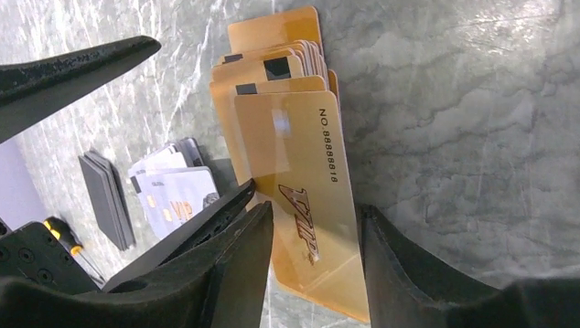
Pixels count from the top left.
Input: Give me the range from the camera to the surface at 564,180.
Output: Roughly 9.4 cm.
Input: Give me the range from the camera to the surface at 101,71.
Output: Roughly 14.0 cm.
Input: Give me the range from the camera to the surface at 80,30.
Output: Roughly 31.0 cm.
Input: Give me the range from the camera to the surface at 20,154.
Output: Roughly 72.8 cm.
